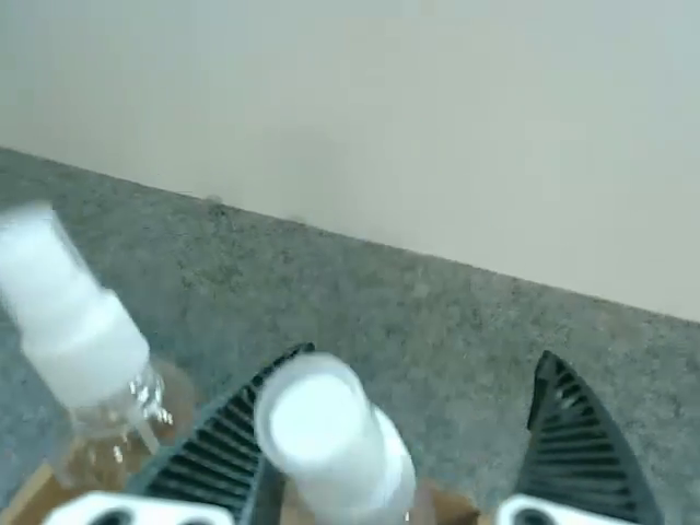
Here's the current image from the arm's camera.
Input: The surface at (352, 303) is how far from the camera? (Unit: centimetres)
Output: 29.1
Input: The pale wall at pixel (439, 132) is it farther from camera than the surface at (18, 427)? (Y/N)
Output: Y
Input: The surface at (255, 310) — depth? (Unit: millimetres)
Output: 283
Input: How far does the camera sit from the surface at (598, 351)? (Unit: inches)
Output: 10.8
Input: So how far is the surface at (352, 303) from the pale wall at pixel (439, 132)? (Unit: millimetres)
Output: 109
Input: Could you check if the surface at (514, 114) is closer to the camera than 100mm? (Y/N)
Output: N
